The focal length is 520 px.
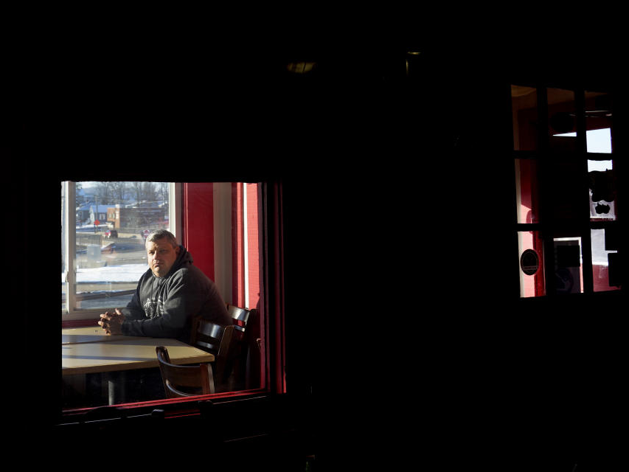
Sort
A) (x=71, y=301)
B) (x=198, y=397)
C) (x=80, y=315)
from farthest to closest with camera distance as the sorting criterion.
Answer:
(x=80, y=315), (x=71, y=301), (x=198, y=397)

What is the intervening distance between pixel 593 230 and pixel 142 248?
337 centimetres

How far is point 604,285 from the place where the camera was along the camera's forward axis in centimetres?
276

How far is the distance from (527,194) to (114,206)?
258cm

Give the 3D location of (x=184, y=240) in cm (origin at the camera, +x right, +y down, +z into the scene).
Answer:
(-138, 4, 551)

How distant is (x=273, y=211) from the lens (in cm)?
214

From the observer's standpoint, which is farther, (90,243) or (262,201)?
(90,243)

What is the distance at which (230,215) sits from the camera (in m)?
5.47

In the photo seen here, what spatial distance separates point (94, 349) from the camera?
3634 mm

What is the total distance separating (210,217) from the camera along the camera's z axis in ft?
18.3

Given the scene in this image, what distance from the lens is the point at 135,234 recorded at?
436 cm

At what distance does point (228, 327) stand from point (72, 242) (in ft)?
5.20

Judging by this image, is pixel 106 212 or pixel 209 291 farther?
pixel 209 291

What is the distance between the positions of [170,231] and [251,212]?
44.2 inches

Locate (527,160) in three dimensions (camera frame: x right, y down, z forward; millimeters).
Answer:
(1037, -368, 2565)

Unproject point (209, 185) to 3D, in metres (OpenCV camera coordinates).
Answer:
(-1.16, -0.56, 5.74)

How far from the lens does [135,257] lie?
427 cm

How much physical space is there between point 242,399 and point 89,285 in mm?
1751

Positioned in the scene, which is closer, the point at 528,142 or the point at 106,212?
the point at 528,142

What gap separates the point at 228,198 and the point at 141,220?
117 centimetres

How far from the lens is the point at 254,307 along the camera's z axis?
471 centimetres

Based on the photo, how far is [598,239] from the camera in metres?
2.71

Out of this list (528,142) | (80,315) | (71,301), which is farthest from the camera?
(80,315)
